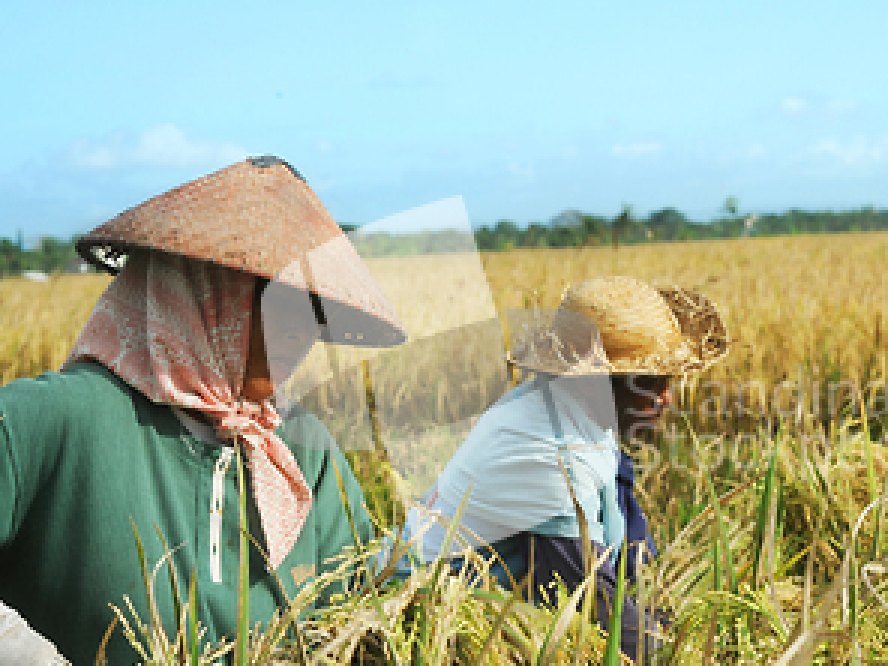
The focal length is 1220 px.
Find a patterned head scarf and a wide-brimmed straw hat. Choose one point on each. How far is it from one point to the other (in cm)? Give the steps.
Patterned head scarf: at (199, 370), depth: about 175.6 cm
Wide-brimmed straw hat: at (259, 244), depth: about 173.7 cm
Offset across the image: about 20.2 cm
Depth offset = 175.6 - 173.7 = 1.9 cm
Distance = sqrt(offset across the image^2 + depth offset^2) = sqrt(20.2^2 + 1.9^2) = 20.3 cm
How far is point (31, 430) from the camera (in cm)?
163.0
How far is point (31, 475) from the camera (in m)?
1.64
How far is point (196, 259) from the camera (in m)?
1.72
